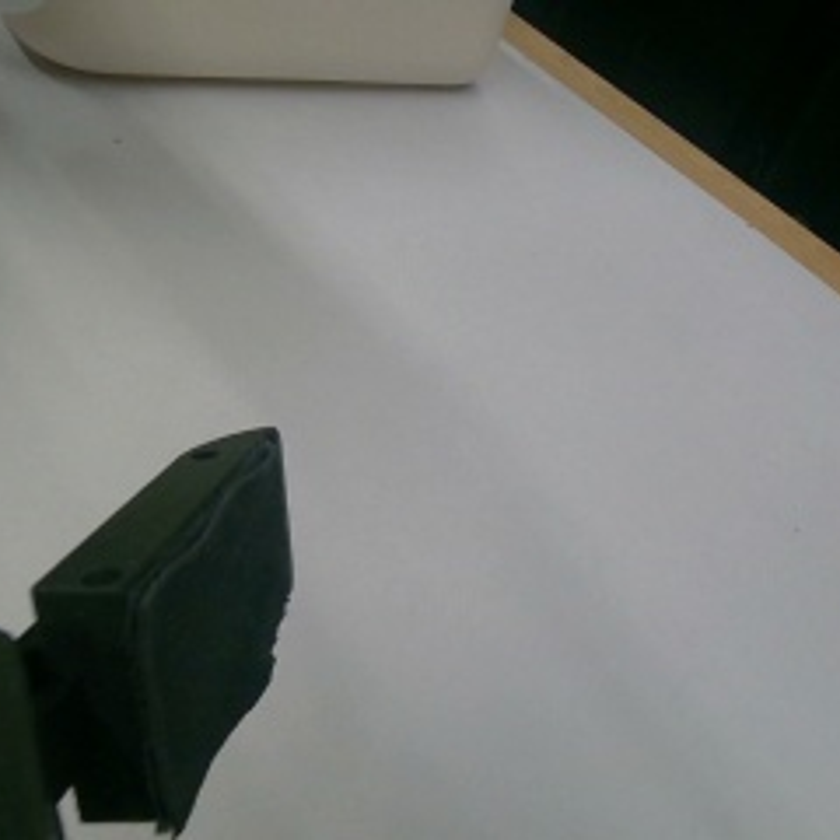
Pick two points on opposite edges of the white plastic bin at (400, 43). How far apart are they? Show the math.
Physical size ≈ 22.4 cm
Edges: (22, 42), (495, 42)
Size in the image = 495 - 22 = 473 px
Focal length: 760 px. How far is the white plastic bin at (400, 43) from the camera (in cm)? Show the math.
Depth = focal length × physical size / size in the image = 760 × 22.4 / 473 = 36.0 cm
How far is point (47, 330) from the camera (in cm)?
22.3
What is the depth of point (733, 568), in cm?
24.3
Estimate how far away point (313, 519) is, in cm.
20.7
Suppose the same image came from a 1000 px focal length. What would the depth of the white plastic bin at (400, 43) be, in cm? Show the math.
Depth = focal length × physical size / size in the image = 1000 × 22.4 / 473 = 47.4 cm
